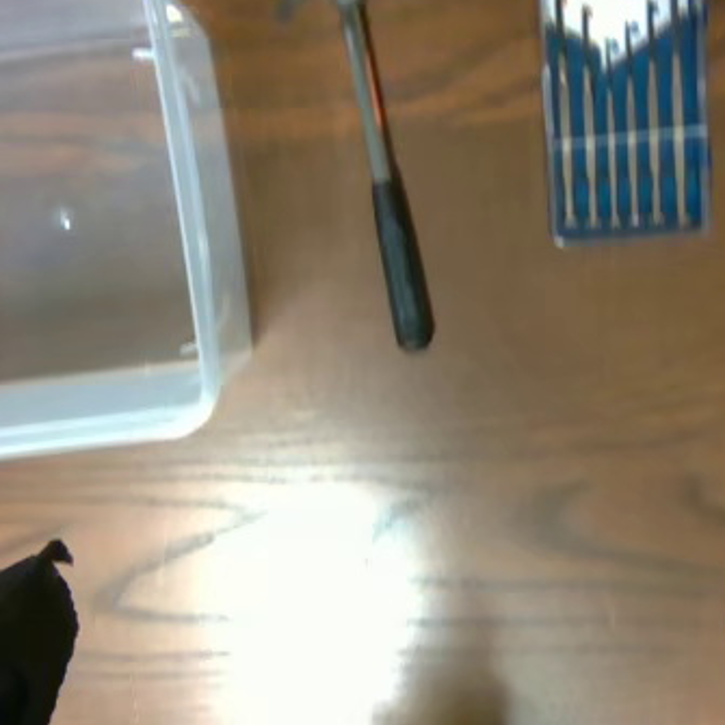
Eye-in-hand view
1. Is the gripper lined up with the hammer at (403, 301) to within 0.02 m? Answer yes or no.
No.
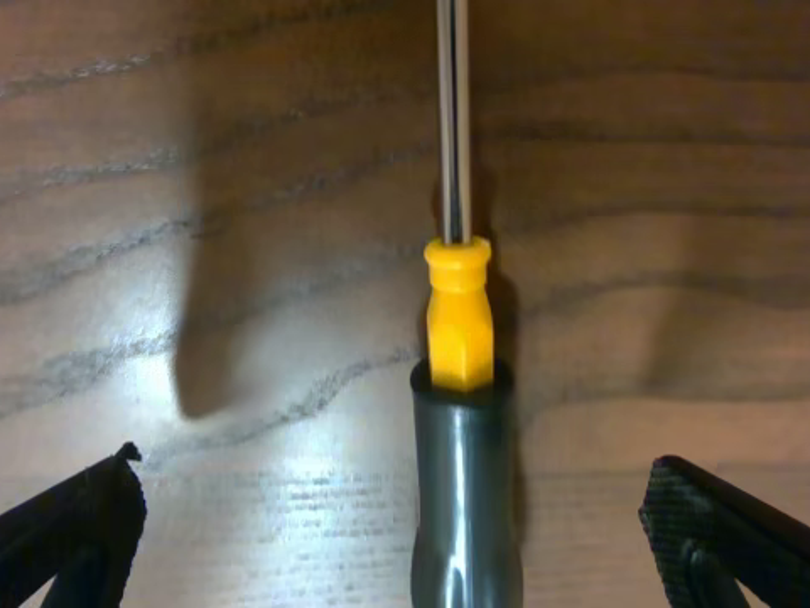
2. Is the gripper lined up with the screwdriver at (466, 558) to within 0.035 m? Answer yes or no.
Yes.
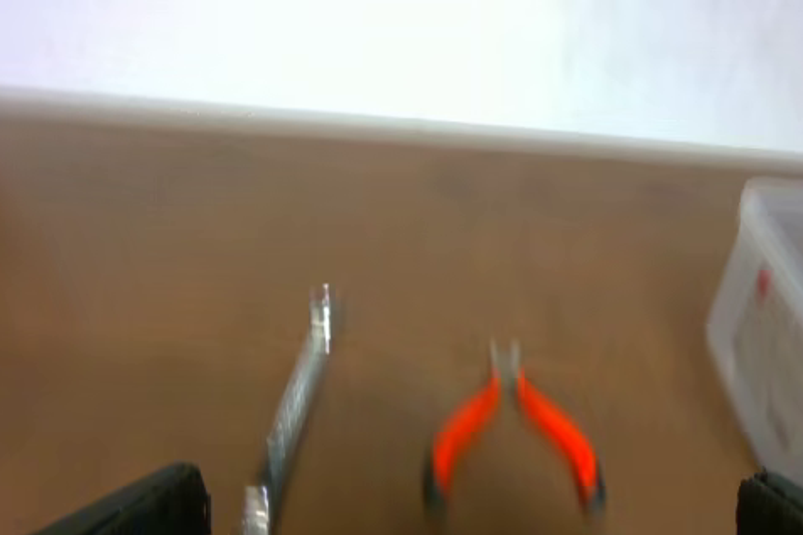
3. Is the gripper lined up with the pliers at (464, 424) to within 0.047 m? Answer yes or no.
No.
